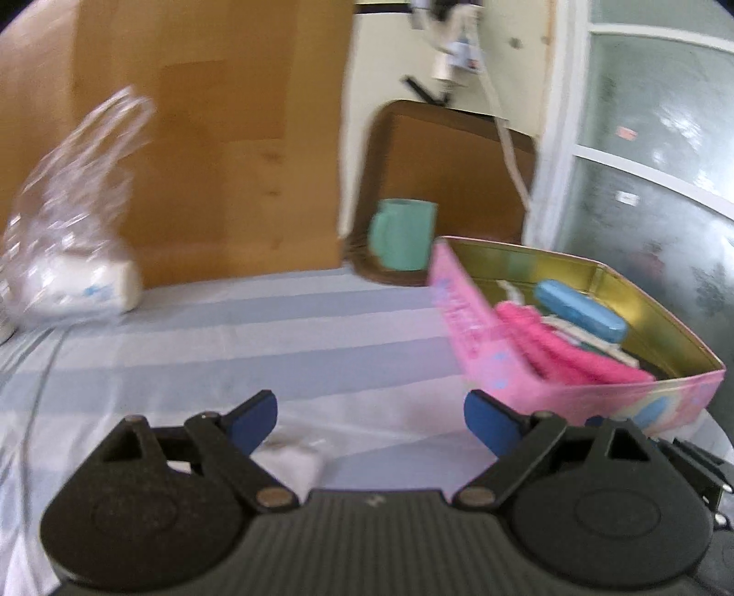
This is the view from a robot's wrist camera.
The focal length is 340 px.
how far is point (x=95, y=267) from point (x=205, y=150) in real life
About 8.9 inches.

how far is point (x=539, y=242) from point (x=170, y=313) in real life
About 27.5 inches.

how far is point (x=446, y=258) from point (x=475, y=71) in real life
About 13.2 inches.

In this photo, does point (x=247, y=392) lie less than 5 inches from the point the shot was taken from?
no

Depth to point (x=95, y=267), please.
Estimated at 11.4 inches.

